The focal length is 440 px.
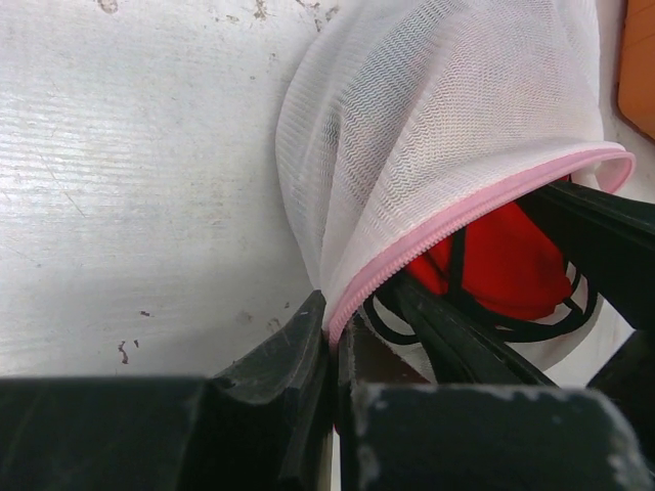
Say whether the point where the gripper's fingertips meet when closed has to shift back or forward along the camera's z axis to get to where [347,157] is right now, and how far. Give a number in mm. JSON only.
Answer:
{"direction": "back", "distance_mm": 18}

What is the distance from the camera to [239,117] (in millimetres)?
194

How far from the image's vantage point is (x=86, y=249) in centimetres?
16.5

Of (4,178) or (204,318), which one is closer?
(4,178)

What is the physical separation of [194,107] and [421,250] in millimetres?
127

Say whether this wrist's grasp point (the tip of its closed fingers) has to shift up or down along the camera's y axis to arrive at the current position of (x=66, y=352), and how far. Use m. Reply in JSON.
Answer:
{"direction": "down", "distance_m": 0.020}

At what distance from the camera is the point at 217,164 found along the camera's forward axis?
0.189 meters

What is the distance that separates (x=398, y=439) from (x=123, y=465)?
1.9 cm

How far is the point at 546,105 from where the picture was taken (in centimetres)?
12.7

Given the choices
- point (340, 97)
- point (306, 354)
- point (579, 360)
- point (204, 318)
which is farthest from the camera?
point (579, 360)

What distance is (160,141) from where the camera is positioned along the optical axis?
178 millimetres

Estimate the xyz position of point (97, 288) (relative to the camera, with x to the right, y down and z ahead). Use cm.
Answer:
(-8.4, 1.6, 16.7)

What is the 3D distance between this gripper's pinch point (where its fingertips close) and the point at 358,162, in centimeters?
4.8

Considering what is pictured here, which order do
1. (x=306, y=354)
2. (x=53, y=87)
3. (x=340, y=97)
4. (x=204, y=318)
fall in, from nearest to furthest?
(x=306, y=354), (x=340, y=97), (x=53, y=87), (x=204, y=318)

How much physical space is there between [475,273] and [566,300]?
0.153 feet

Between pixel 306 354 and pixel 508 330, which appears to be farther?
pixel 508 330

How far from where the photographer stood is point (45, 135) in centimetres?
15.9

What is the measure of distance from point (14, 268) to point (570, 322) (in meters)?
0.210

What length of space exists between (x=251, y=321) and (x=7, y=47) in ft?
0.431

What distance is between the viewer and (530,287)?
173 millimetres

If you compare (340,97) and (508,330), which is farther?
(508,330)

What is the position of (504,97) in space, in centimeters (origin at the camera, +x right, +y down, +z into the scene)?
(5.0, -4.2, 12.3)

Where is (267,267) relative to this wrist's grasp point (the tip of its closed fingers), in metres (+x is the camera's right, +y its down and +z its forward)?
(-0.030, -0.009, 0.051)

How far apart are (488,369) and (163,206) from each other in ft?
0.445

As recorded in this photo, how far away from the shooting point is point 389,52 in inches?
5.20

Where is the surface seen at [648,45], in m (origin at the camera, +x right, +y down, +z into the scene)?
(0.245, -0.153, 0.323)

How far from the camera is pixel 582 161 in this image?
119 millimetres
